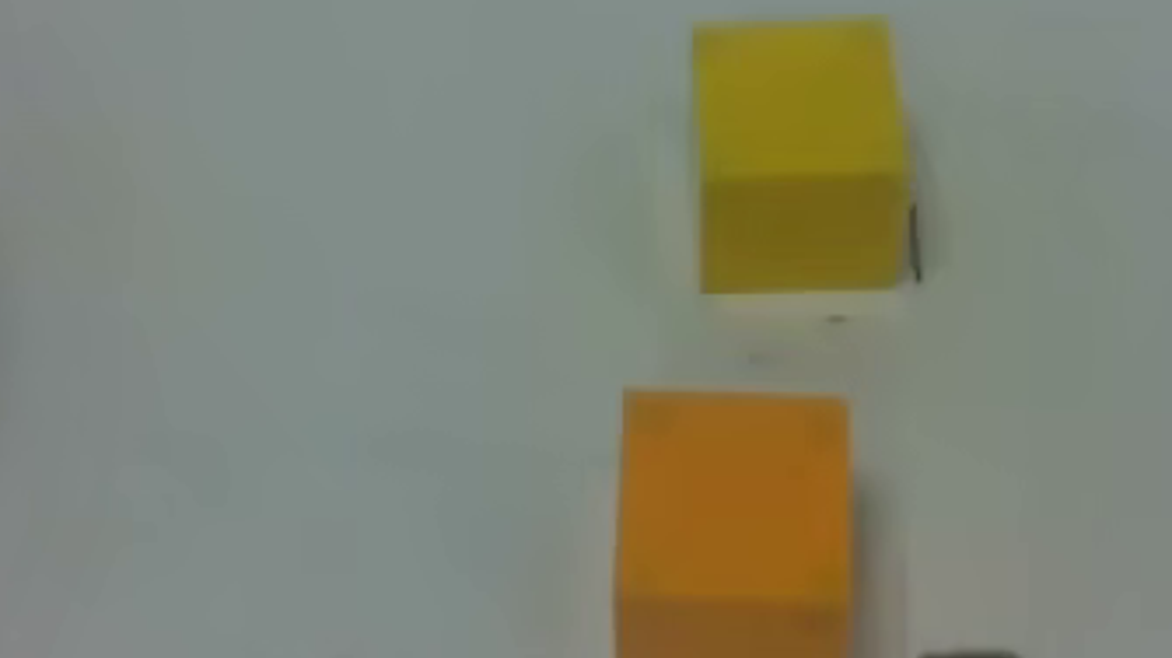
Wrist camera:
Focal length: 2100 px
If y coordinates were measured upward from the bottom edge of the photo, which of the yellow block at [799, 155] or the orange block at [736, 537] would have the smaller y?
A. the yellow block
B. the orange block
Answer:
B
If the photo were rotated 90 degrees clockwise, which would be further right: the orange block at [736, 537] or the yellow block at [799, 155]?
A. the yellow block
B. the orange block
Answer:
A
